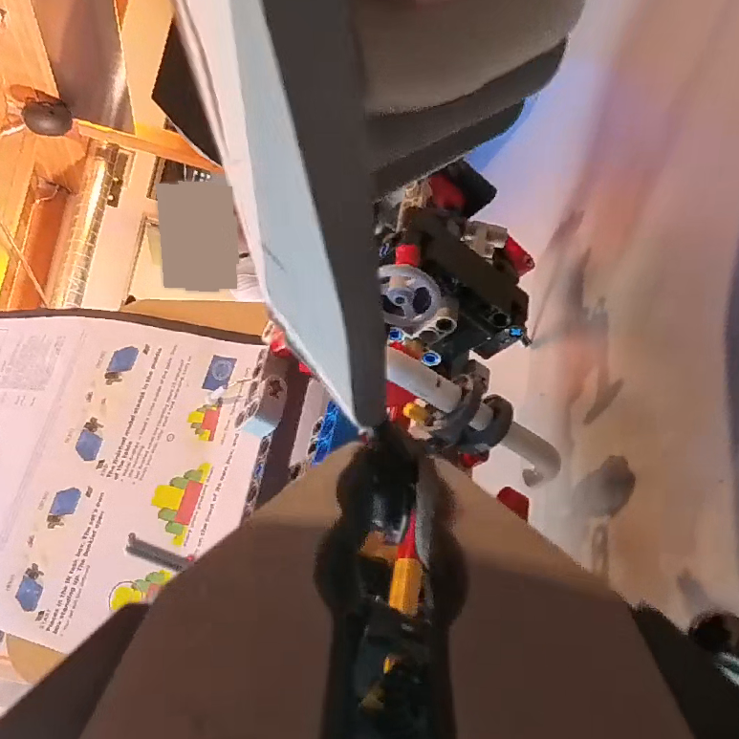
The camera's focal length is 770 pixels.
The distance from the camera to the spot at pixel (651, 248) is 9 in.
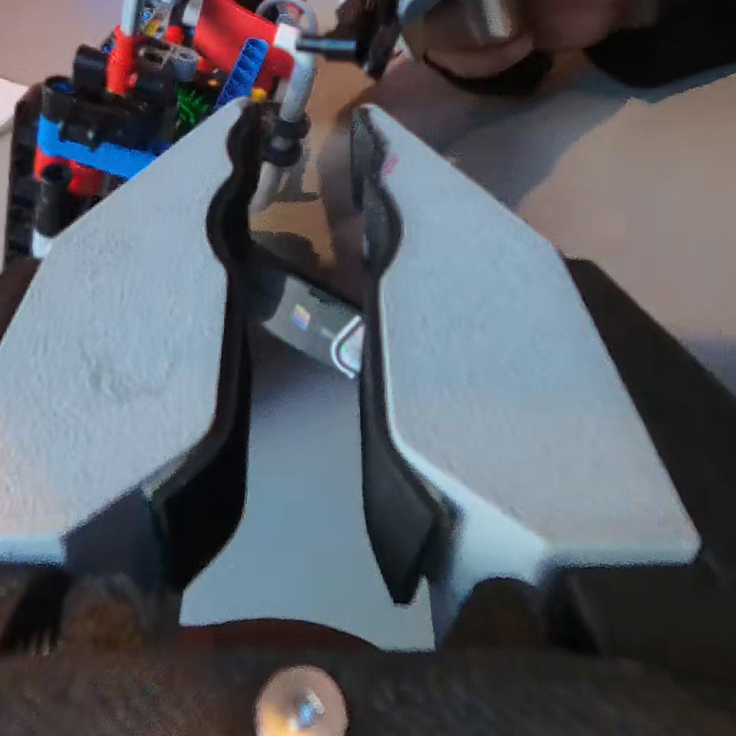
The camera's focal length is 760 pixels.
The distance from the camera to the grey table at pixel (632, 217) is 11 in.
